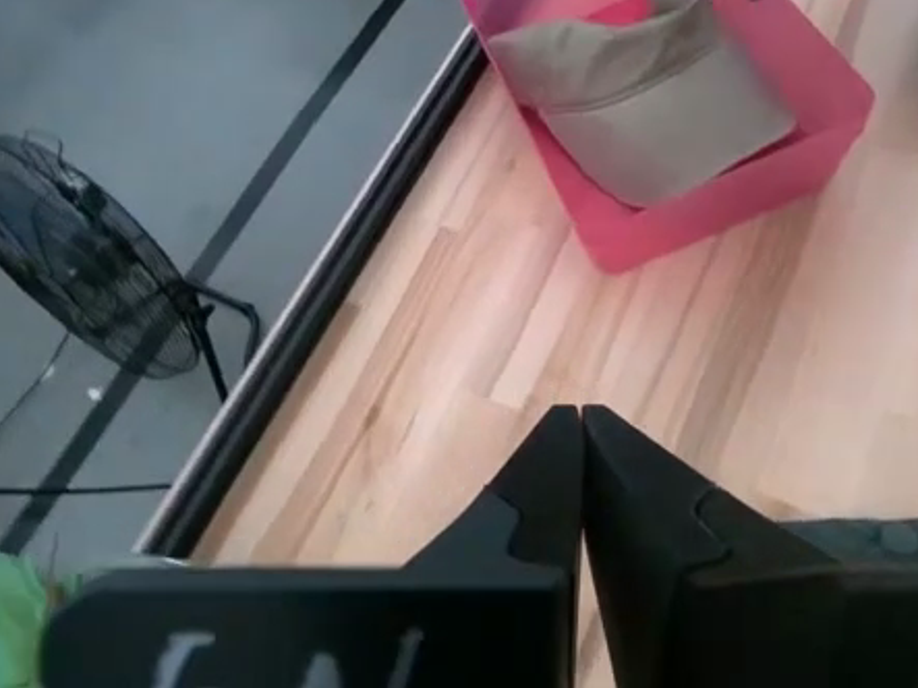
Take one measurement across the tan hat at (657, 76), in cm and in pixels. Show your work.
Actual size ≈ 13.0 cm
Edges: (555, 135), (726, 37)
Size in pixels = √((726 - 555)² + (135 - 37)²) = 197 px
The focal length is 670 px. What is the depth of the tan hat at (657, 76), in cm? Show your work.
Distance from the camera = focal length × actual size / size in pixels = 670 × 13.0 / 197 = 44.2 cm
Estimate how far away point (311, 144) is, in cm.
175.5
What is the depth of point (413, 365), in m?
0.443
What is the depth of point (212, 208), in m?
1.732
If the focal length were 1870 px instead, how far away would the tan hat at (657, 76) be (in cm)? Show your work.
Distance from the camera = focal length × actual size / size in pixels = 1870 × 13.0 / 197 = 123.4 cm
